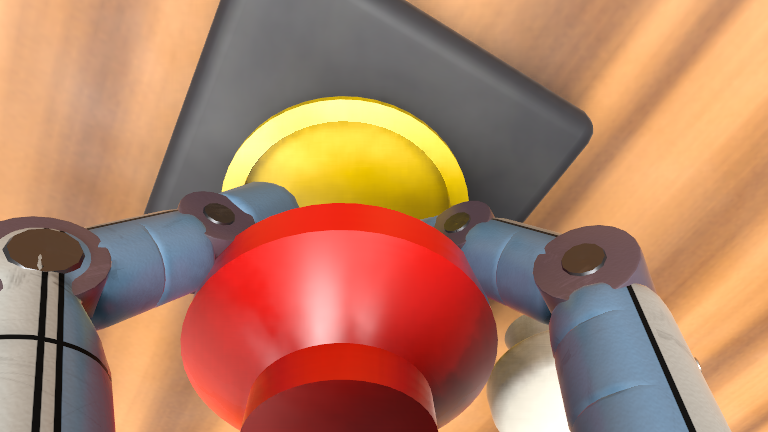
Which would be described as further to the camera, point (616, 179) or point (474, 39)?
point (616, 179)

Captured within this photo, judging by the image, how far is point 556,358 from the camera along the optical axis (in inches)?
2.87

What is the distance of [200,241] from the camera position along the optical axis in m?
0.091

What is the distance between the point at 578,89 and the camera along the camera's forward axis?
0.156m

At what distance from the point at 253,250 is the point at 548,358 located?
0.083m

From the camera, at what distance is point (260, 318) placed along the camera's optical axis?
0.279 feet

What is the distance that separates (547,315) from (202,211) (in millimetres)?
71

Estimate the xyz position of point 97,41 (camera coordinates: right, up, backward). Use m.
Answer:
(-0.086, 0.052, -0.141)

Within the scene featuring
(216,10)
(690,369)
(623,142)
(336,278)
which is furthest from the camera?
(623,142)

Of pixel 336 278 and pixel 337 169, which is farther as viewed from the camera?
pixel 337 169

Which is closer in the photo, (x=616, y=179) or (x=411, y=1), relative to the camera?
(x=411, y=1)

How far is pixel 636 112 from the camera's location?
0.161 m

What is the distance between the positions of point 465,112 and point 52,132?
0.134 metres

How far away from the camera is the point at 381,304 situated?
3.33 inches

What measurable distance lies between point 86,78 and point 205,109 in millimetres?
43

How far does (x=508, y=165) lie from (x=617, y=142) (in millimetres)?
46

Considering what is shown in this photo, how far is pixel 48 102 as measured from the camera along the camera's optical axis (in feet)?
0.490

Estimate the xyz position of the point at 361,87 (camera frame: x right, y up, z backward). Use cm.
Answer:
(-0.7, 3.8, -13.7)

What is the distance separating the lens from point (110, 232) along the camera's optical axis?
7.9cm

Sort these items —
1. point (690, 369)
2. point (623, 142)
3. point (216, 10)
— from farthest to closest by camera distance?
point (623, 142) → point (216, 10) → point (690, 369)

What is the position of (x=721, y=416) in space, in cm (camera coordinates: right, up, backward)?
(4.1, -2.4, -5.7)

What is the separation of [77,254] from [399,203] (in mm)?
98

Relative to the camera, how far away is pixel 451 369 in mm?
93
